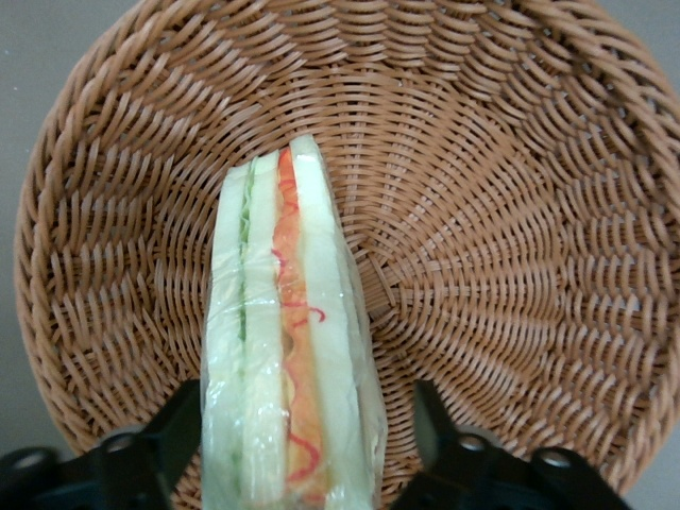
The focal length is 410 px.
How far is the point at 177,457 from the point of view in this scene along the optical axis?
0.418 ft

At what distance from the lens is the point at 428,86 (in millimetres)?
196

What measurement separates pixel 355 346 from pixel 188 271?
0.379 feet

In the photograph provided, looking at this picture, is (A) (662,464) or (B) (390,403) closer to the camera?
(B) (390,403)

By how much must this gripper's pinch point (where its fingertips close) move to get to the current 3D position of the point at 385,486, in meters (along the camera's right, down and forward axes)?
(0.035, 0.072, 0.063)

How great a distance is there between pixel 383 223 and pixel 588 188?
0.096 m

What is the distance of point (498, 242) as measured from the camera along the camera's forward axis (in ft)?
0.679

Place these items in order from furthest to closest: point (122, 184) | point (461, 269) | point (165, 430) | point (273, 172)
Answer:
point (461, 269) → point (122, 184) → point (273, 172) → point (165, 430)

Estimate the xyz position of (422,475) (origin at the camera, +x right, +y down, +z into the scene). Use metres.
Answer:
(0.017, 0.047, 0.090)

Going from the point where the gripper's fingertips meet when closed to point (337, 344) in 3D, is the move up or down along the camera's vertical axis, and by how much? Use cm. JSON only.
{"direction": "up", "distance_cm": 2.6}

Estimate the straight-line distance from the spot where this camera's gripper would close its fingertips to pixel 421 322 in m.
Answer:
0.078

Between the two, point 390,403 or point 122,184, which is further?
point 390,403

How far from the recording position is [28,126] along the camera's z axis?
0.215 metres

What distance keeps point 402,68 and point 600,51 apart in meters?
0.082

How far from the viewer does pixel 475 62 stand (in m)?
0.179

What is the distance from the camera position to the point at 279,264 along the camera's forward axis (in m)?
0.144

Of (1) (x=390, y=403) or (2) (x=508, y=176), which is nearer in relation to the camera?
(2) (x=508, y=176)

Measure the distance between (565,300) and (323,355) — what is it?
0.486ft

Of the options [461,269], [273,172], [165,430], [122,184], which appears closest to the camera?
[165,430]

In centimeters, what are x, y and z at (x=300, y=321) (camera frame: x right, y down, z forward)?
(-1.4, 2.0, 13.3)

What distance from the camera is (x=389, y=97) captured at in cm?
19.7

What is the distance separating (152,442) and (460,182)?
168 millimetres

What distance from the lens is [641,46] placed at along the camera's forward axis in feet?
0.497

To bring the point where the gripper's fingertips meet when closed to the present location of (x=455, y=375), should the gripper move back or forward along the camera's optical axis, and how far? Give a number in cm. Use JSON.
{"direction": "forward", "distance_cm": 5.7}

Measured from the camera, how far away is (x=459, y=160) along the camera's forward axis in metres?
0.203

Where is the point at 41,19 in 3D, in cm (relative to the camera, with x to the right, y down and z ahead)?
(-15.0, -12.0, 20.6)

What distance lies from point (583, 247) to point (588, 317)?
3.5cm
